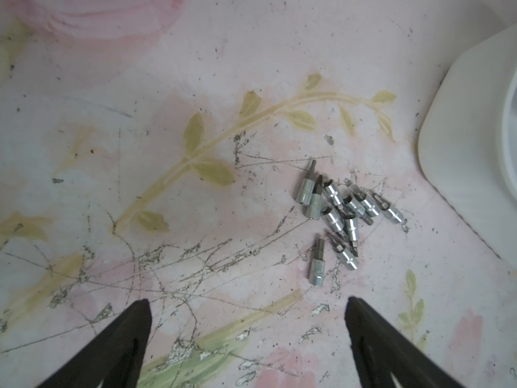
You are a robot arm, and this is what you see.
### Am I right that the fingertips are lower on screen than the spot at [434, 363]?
No.

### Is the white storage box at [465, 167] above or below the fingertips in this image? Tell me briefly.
The white storage box at [465, 167] appears above the fingertips in the image.

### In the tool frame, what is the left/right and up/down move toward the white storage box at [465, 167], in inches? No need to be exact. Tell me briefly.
It's 7 inches right and 1 inch up.

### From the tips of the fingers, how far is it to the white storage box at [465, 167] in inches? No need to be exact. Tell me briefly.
Distance is 8 inches.

